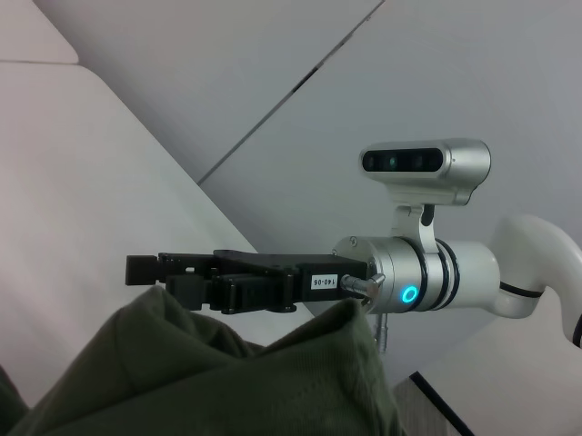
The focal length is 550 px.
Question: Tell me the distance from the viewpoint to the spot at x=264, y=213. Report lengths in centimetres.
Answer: 76.0

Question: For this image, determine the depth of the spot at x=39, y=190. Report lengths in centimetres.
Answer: 46.8

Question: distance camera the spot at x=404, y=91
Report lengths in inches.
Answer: 26.5

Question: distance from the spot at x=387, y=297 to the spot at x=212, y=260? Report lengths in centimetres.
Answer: 12.1

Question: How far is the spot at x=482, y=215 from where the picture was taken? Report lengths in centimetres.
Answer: 69.6

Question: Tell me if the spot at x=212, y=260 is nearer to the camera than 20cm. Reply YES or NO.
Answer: NO.

